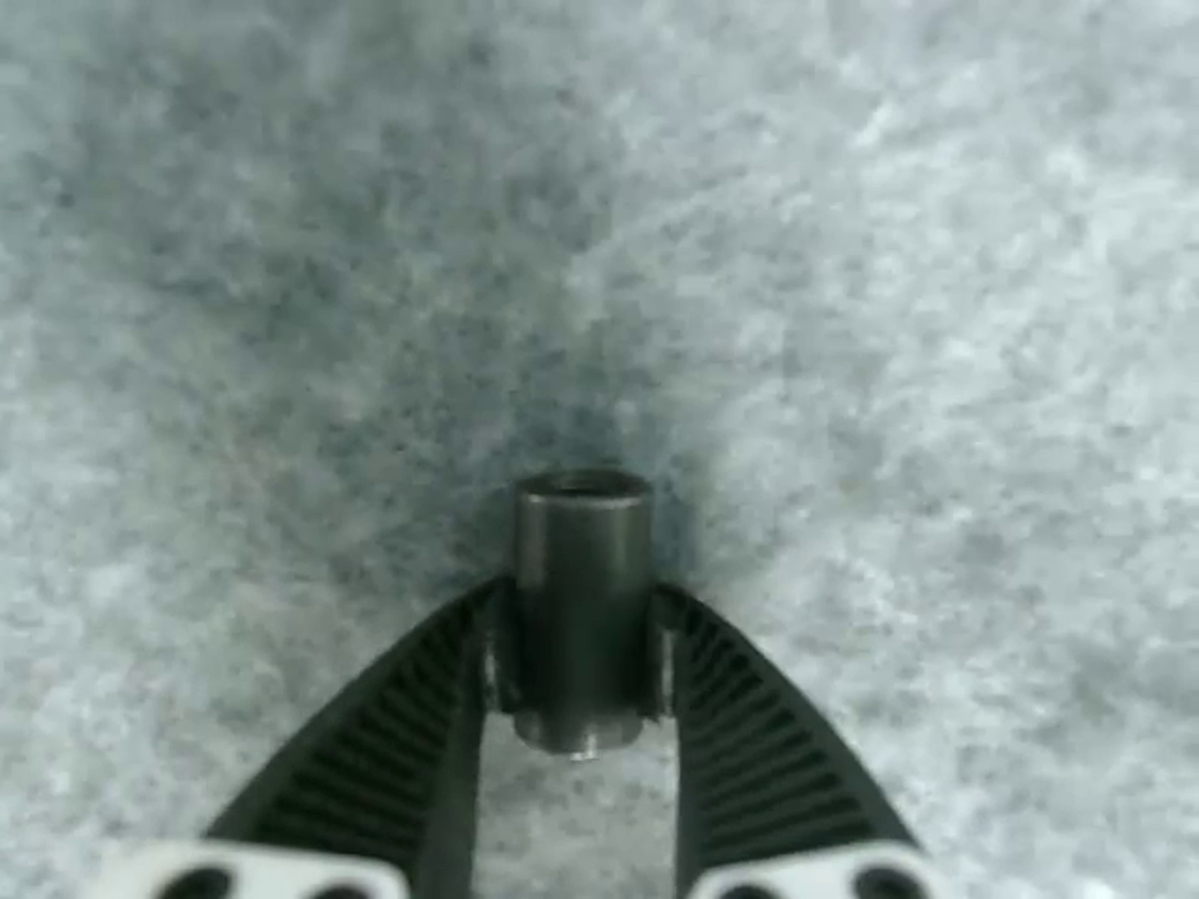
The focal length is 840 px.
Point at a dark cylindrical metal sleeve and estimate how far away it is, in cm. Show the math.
Position in the image: (583, 544)
Opposite edges: (584, 471), (584, 755)
Apparent size = 755 - 471 = 284 px
Actual size ≈ 3.6 cm
Distance from the camera = focal length · actual size / apparent size = 840 · 3.6 / 284 = 10.6 cm
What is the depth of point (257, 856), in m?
0.07
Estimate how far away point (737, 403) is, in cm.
11.0
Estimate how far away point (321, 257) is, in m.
0.11
